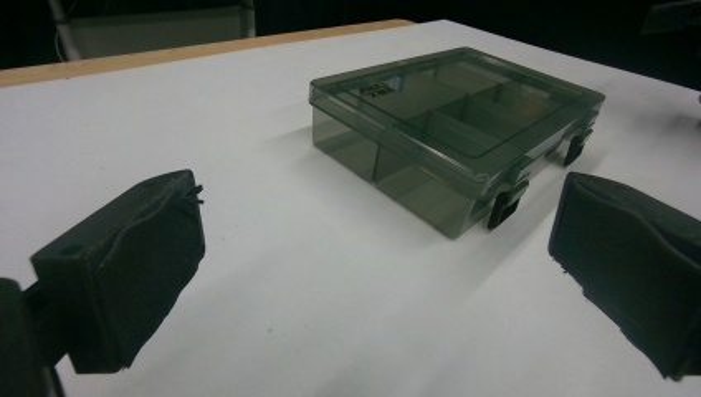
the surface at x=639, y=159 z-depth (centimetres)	31.1
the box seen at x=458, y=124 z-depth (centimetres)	22.1
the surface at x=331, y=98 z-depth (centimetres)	22.7
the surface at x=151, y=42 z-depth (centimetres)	150.8
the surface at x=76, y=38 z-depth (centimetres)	131.9
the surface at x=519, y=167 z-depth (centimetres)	19.5
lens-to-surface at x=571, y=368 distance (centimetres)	14.9
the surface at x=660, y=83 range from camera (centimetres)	51.5
